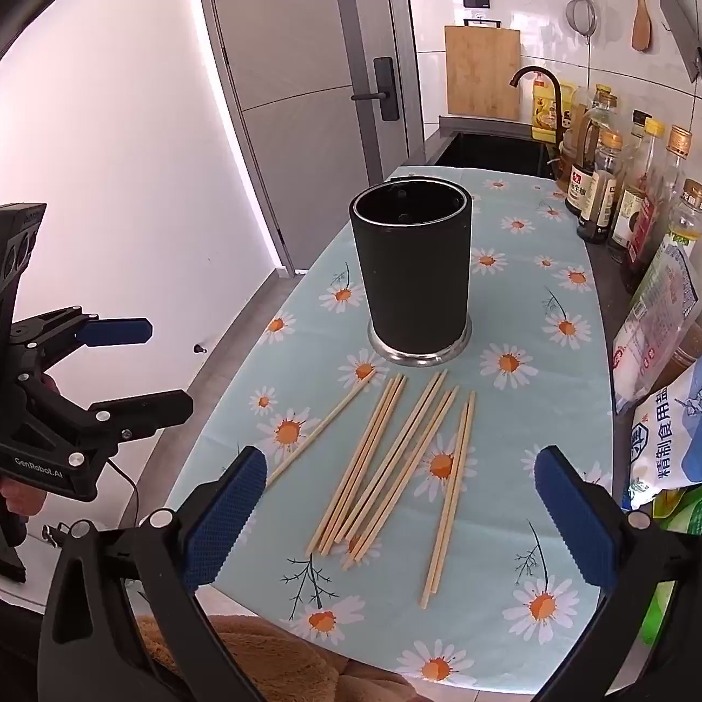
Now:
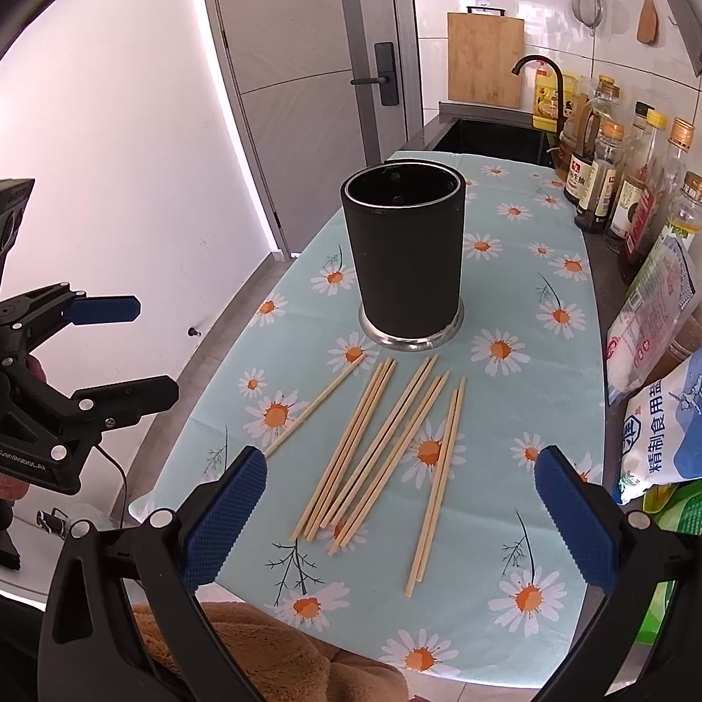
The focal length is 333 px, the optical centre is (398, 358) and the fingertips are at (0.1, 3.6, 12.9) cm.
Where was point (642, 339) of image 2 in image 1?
[648, 347]
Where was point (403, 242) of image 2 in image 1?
[412, 260]
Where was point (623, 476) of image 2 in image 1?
[632, 483]
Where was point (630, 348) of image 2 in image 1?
[635, 357]
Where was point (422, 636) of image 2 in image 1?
[438, 647]
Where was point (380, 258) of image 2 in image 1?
[389, 275]
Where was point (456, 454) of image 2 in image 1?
[468, 467]
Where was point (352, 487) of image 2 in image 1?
[366, 501]
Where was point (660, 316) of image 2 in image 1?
[664, 325]
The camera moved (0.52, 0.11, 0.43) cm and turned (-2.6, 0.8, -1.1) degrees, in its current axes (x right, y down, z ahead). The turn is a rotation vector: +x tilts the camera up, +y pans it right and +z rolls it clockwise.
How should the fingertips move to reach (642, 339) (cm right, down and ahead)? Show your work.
Same point in image 1: (648, 347)
Lens distortion: too large to triangulate
Depth by eye ≈ 24.3 cm
Right of the camera ≈ 22.3 cm
Down from the camera ≈ -1.8 cm
From the fingertips = (right, down, depth) − fingertips = (22.3, -1.8, 24.3) − (0.1, 3.6, 12.9) = (22.2, -5.4, 11.4) cm
Would closing now pinch that exact spot? no
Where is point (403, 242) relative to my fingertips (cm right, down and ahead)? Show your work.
Same point in image 1: (412, 260)
Lens distortion: small
Without the rotation = (412, 260) rotated by (2.6, -0.8, 1.1) degrees = (410, 244)
Shift in x = 410 − 403 = 7 px, too small to triangulate
Depth by eye ≈ 25.0 cm
Right of the camera ≈ 0.4 cm
Down from the camera ≈ -9.1 cm
From the fingertips = (right, down, depth) − fingertips = (0.4, -9.1, 25.0) − (0.1, 3.6, 12.9) = (0.3, -12.7, 12.1) cm
Would closing now pinch that exact spot? no
